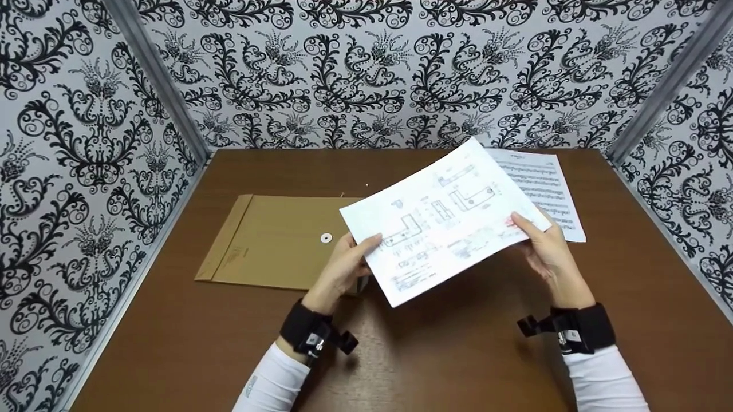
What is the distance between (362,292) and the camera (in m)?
0.579

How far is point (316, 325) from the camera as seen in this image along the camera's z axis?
1.416 feet

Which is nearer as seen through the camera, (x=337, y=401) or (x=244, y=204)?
(x=337, y=401)

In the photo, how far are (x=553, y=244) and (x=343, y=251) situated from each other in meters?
0.324

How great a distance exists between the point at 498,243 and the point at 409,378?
10.09 inches

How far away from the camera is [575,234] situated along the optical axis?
2.124 ft

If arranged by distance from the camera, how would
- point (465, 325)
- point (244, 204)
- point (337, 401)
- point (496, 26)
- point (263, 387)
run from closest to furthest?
point (263, 387) < point (337, 401) < point (465, 325) < point (496, 26) < point (244, 204)

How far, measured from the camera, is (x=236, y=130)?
2.787ft

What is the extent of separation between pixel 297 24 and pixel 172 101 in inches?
15.87

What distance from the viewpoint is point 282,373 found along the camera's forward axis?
411 millimetres

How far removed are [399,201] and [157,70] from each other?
0.657 meters

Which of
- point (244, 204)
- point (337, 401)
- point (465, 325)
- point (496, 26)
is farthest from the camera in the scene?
point (244, 204)

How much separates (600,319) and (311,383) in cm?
43.9

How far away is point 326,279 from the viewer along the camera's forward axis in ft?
1.487

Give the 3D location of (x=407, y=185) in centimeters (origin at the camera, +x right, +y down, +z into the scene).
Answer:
(8.2, -3.5, 57.5)

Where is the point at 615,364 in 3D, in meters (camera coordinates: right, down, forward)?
(0.329, 0.212, 0.393)

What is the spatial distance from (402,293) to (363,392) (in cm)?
17.4

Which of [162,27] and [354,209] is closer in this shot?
[354,209]

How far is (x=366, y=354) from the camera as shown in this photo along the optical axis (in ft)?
1.646

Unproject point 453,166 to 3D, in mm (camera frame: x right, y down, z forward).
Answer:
(171, -70, 572)

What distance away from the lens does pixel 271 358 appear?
1.370 feet

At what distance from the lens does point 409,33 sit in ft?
2.039

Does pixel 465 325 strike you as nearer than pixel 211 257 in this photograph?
Yes
